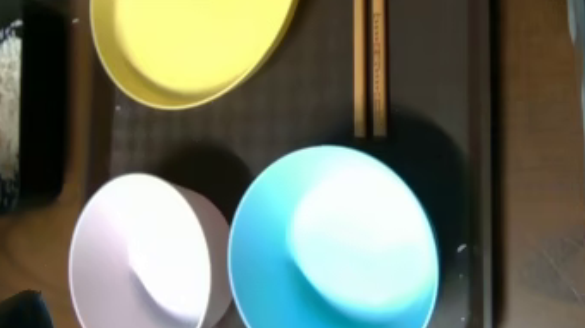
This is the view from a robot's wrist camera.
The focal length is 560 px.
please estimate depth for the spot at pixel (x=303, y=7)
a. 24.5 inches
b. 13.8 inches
b
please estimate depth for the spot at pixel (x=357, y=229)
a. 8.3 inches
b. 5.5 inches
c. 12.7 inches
c
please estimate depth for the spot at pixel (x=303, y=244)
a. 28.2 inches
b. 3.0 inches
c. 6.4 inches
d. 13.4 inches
d
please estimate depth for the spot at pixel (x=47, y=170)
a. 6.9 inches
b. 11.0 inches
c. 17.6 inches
c
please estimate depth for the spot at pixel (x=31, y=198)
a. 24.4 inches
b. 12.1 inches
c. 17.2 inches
c
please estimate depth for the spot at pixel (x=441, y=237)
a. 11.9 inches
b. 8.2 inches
a
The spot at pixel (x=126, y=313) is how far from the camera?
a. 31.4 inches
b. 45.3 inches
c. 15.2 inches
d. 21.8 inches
c
